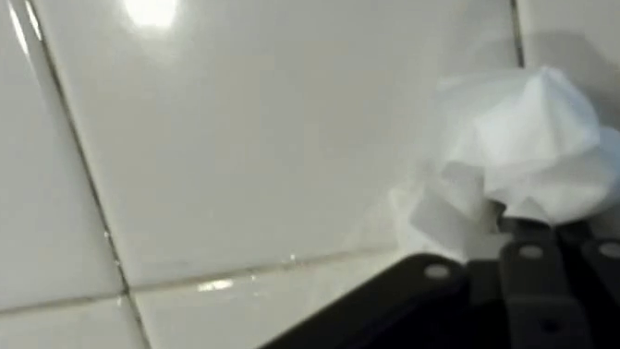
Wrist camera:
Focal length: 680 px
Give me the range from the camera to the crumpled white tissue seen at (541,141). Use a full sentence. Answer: The camera sees the crumpled white tissue seen at (541,141) at a depth of 14.1 centimetres.
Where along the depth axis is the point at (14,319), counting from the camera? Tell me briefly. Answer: The depth of the point at (14,319) is 20.1 centimetres.
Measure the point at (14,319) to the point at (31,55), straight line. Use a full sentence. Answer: In the real scene, the point at (14,319) and the point at (31,55) are separated by 7.5 centimetres, point to point.
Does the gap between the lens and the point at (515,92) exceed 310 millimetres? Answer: No.
